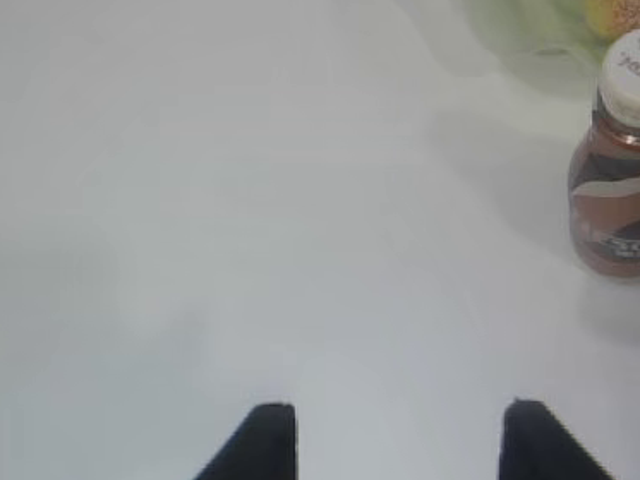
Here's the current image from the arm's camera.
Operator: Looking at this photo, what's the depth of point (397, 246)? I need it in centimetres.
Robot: The depth is 46.1 centimetres.
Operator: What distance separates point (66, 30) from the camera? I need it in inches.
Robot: Estimated at 23.1 inches.
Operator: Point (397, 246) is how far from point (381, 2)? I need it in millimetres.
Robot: 161 millimetres or so.
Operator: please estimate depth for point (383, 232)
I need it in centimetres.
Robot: Around 46.6 centimetres.
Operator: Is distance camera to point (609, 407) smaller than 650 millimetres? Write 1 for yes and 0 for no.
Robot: 1
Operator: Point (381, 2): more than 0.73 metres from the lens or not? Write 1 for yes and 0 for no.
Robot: 0
